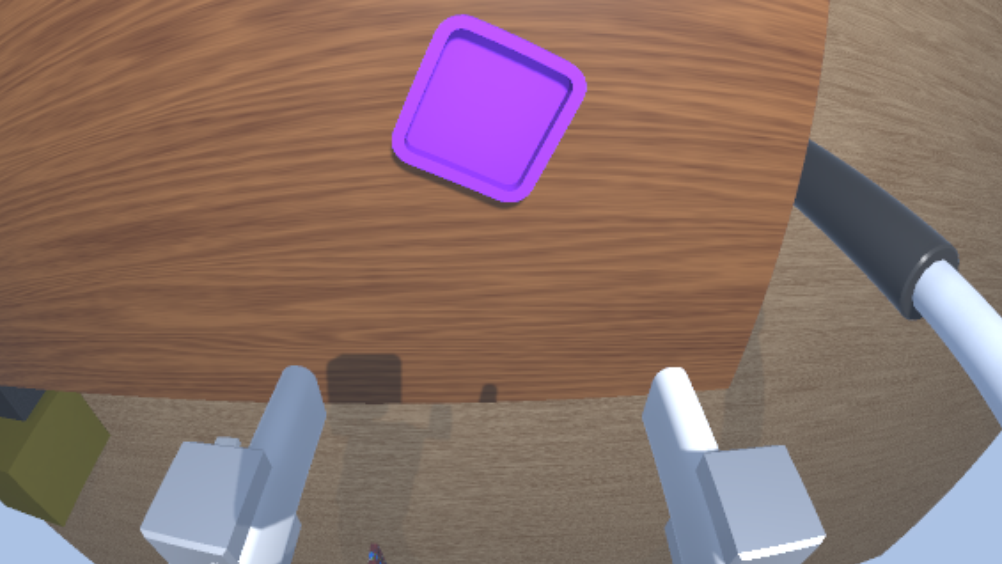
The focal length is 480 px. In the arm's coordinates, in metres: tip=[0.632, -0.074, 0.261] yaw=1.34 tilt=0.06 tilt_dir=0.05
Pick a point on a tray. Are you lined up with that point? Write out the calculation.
Tray: pixel (486, 109)
Going straight down, the gripper lands at: (478, 135)
Gap right in the image ≈ 0.004 m
Gap up in the image ≈ 0.016 m
Image right, in the arm's axes = (cos(yaw), sin(yaw)) = (cos(1.34), sin(1.34)) = (0.229, 0.973)
Image up, in the arm's axes = (-sin(yaw), cos(yaw)) = (-0.973, 0.229)
Move = gap right × image right + gap up × image up = 0.004 × (0.229, 0.973) + 0.016 × (-0.973, 0.229) = (-0.015, 0.008) m
Target = tip + move = (0.632, -0.074) + (-0.015, 0.008) = (0.617, -0.066) m
Distance to move = √((-0.015)² + 0.008²) = 0.017 m
Lined up (within 0.02 m)? 0.017 < 0.02, so yes
